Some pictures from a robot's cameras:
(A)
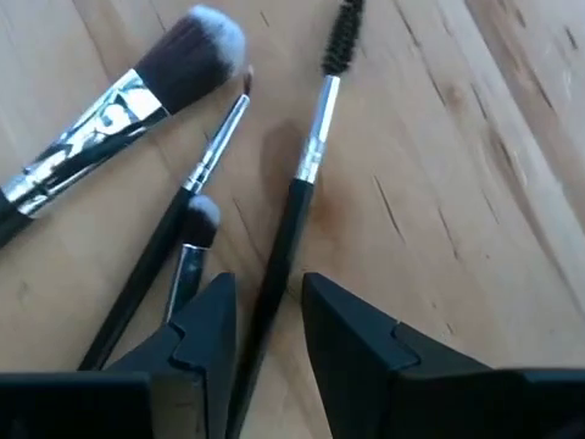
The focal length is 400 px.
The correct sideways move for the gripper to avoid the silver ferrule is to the right.
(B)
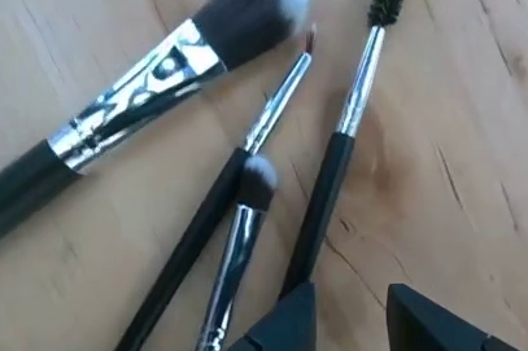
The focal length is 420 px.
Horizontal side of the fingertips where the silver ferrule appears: left
